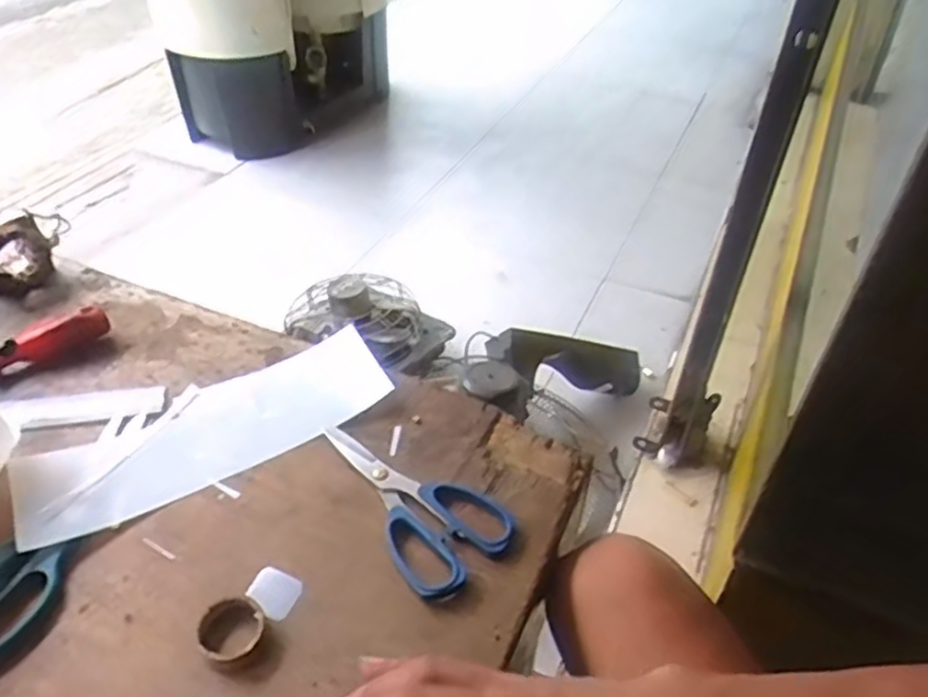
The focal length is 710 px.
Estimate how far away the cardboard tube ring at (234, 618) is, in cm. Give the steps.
Edges: (231, 597), (231, 666)
True size across the view ≈ 4.2 cm
Size in the image = 666 - 597 = 69 px
Depth = focal length · true size / size in the image = 710 · 4.2 / 69 = 43.2 cm
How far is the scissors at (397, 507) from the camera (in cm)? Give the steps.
Edges: (324, 435), (516, 523)
True size across the view ≈ 15.5 cm
Size in the image = √((516 - 324)² + (523 - 435)²) = 211 px
Depth = focal length · true size / size in the image = 710 · 15.5 / 211 = 52.2 cm
